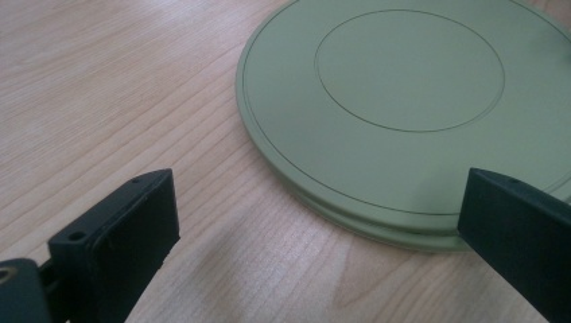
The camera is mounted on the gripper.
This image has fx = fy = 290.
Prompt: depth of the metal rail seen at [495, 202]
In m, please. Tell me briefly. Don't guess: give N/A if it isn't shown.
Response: N/A

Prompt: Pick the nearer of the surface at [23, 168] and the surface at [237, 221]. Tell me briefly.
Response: I'd say the surface at [237, 221].

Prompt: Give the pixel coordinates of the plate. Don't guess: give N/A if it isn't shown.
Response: [404, 101]

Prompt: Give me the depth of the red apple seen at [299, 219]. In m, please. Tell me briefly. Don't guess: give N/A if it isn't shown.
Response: N/A

